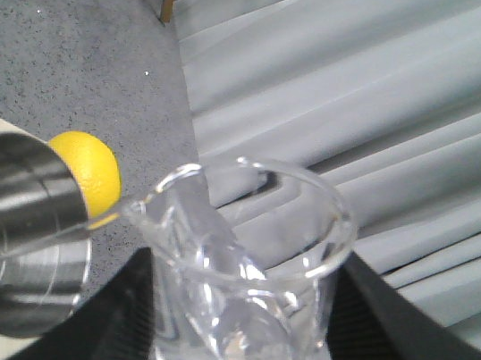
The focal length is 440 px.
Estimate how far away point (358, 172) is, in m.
0.611
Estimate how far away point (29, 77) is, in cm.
42.2
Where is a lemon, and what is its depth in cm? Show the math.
Pixel: (93, 164)
Endpoints: (71, 131), (112, 203)
Size in the image = √((112 - 71)² + (203 - 131)²) = 83 px
Actual size ≈ 6.7 cm
Depth = focal length × actual size / size in the image = 440 × 6.7 / 83 = 35.5 cm
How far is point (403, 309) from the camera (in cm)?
8.3
